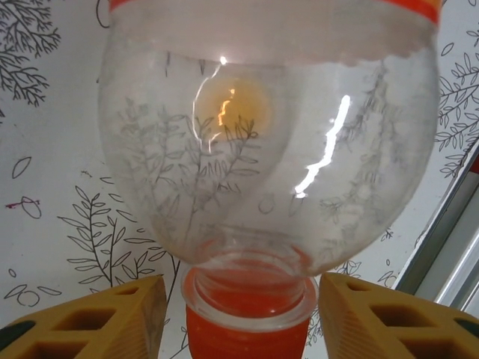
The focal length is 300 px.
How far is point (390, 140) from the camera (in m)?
0.105
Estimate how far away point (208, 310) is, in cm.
7.6
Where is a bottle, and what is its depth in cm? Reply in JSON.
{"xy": [266, 126], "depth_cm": 9.5}
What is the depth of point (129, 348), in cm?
6.6
